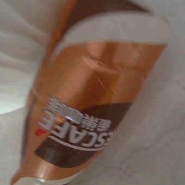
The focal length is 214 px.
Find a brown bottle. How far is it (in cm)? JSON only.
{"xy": [86, 104], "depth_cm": 10.3}
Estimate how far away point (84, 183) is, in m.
0.16
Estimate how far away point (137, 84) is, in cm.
10.8
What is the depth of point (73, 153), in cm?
11.4
